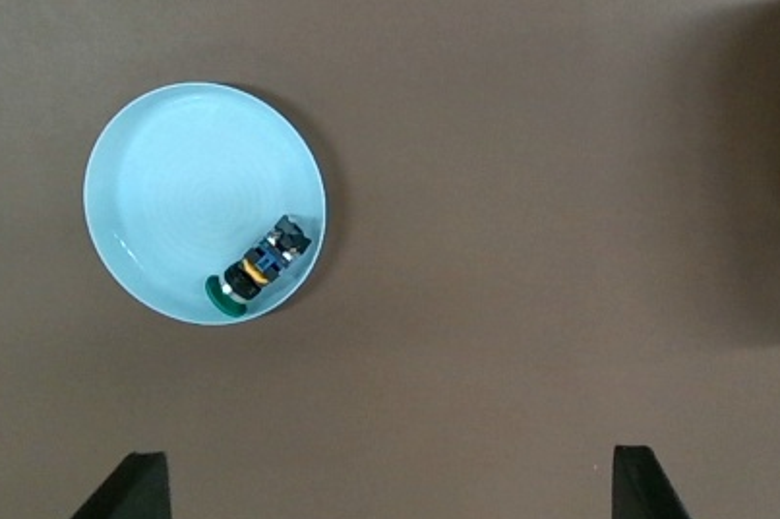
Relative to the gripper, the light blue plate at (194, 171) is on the left.
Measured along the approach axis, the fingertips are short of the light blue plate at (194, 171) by 16.2 inches.
